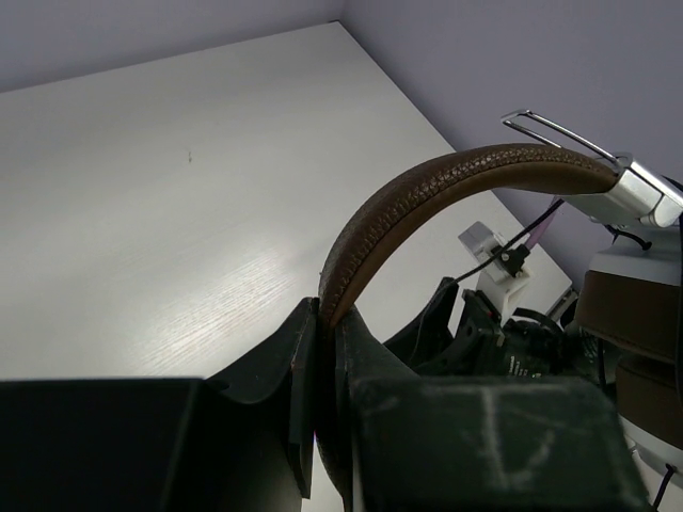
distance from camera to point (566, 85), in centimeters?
It's roughly 62.9 centimeters from the lens.
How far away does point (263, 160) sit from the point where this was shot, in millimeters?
Depth: 636 millimeters.
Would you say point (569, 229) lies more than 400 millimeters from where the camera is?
Yes
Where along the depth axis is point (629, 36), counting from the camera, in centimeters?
The camera is 54.9 centimeters from point (629, 36).
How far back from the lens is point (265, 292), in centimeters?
Its depth is about 54.3 centimeters.
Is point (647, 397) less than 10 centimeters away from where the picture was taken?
No
